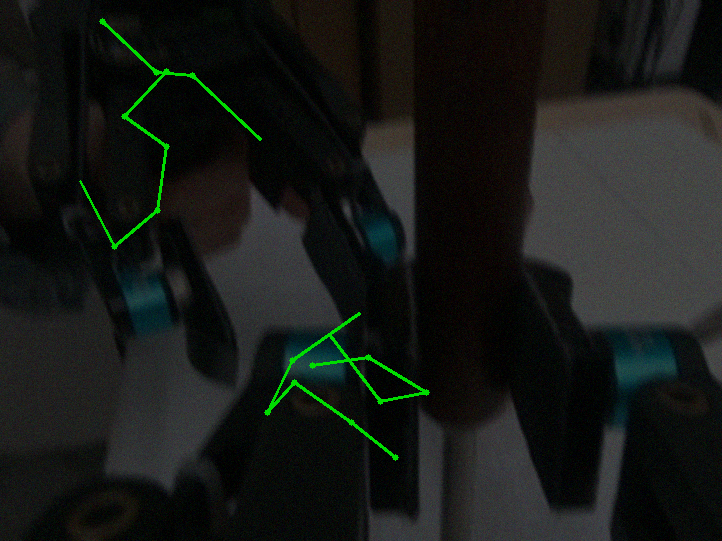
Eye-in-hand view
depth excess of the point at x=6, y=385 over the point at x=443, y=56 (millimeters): 1156
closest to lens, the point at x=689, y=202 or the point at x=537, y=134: point at x=689, y=202
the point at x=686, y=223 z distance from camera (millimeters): 414
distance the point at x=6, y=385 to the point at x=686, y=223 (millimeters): 1308
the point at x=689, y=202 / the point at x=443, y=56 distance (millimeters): 437
